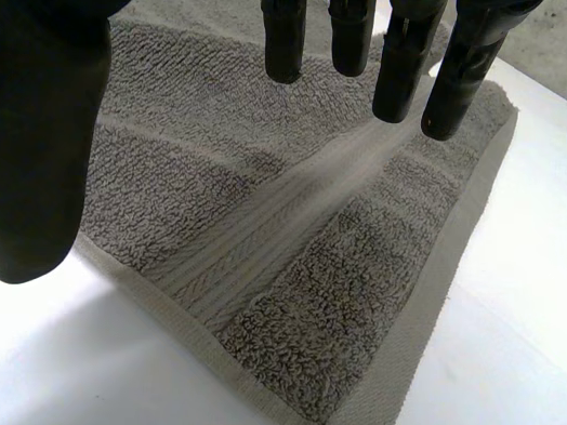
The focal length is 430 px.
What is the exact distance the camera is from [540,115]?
51.0cm

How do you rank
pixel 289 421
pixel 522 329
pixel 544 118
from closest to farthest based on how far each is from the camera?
pixel 289 421, pixel 522 329, pixel 544 118

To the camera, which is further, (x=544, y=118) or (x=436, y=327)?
(x=544, y=118)

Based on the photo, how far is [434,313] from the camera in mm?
204

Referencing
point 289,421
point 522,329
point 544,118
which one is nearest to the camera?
point 289,421

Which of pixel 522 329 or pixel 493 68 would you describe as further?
pixel 493 68

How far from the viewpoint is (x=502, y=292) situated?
9.19 inches

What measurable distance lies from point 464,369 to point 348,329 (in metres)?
0.062

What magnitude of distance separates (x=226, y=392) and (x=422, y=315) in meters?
0.101

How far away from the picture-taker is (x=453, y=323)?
0.204m

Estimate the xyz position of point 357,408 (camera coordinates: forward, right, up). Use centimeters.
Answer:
(16.0, 2.8, -7.4)

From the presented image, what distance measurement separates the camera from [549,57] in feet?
2.038

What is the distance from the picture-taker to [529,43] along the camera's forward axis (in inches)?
24.75

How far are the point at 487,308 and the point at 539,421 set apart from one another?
2.14 inches

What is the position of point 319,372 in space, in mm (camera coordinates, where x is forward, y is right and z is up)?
(159, 14, -60)

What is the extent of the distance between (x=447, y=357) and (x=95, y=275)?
0.503 feet

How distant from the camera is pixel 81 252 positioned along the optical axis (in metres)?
0.162

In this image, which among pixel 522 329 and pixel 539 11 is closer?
pixel 522 329

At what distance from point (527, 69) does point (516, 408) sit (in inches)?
23.64

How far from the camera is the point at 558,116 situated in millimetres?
543

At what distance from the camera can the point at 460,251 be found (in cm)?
24.3

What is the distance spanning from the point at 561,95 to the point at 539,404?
580mm

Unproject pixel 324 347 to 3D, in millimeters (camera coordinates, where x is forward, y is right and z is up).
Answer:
(160, 15, -51)
